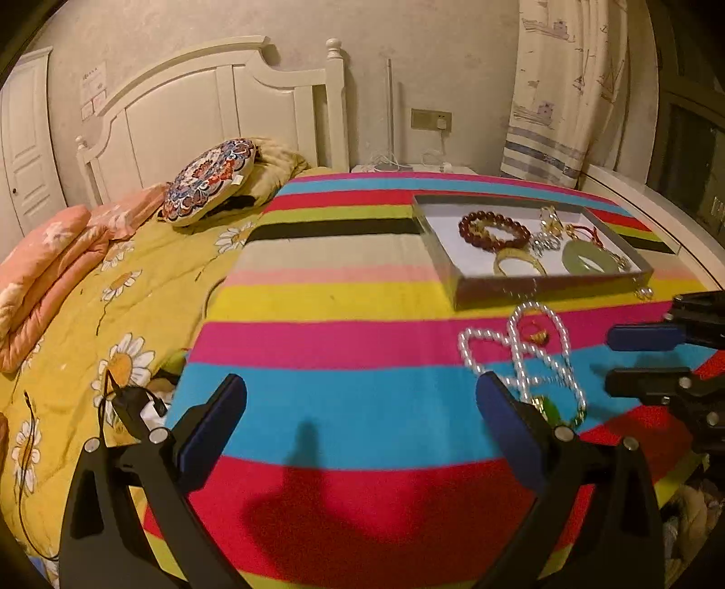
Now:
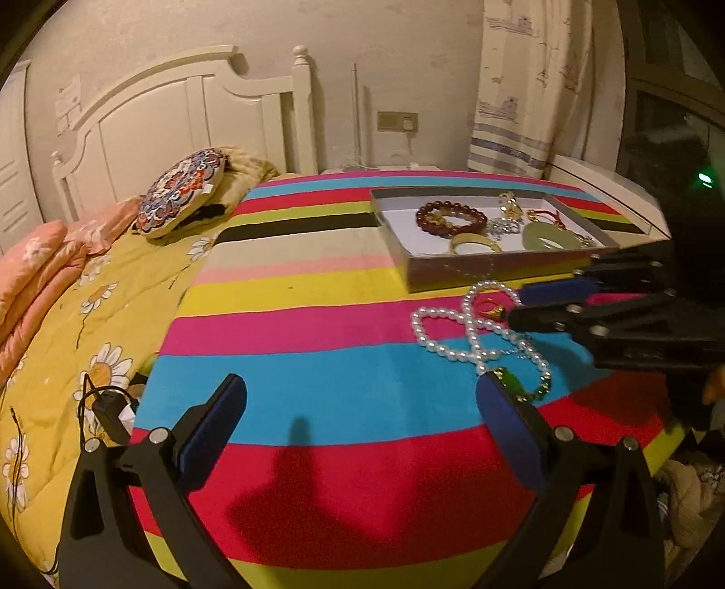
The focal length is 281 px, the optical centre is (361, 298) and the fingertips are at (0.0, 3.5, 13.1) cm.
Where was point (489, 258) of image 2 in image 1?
[535, 279]
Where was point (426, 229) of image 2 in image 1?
[470, 241]
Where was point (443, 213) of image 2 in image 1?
[485, 223]
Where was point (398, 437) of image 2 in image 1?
[437, 464]
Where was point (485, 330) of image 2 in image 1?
[529, 356]
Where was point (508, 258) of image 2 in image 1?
[552, 280]
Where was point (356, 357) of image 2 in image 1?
[401, 379]
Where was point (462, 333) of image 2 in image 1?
[508, 358]
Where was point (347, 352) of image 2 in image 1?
[392, 373]
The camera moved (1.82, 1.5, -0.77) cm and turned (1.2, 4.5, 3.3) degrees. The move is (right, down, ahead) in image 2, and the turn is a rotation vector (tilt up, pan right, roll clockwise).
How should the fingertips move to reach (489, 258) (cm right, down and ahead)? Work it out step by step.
Match in image 1: (535, 279)
Lens distortion: noticeable, but triangulation still works here
With the camera's turn undone = (535, 279) rotated by (-1.2, -4.5, -3.3) degrees = (504, 277)
Disparity in y = 277 − 258 = 19 px
Pixels from centre = 277 − 298 = -21 px
Depth = (focal length × move down − pixels from centre × move ahead) / disparity = (281 × 1.5 − (-21) × (-0.77)) / 19 = (421.5 − 16.17) / 19 = 405.33 / 19 = 21.3 cm
Right of the camera ≈ 10.6 cm
Down from the camera ≈ -3.4 cm
From the fingertips = (right, down, depth) − fingertips = (10.6, -3.4, 21.3) − (0.0, 3.5, 13.1) = (10.6, -6.9, 8.2) cm
Between the fingers? no
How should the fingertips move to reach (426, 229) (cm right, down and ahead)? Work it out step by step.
Match in image 1: (470, 241)
Lens distortion: too large to triangulate
Depth by eye ≈ 29.4 cm
Right of the camera ≈ 7.0 cm
Down from the camera ≈ -7.5 cm
From the fingertips = (right, down, depth) − fingertips = (7.0, -7.5, 29.4) − (0.0, 3.5, 13.1) = (7.0, -11.0, 16.3) cm
Between the fingers? no
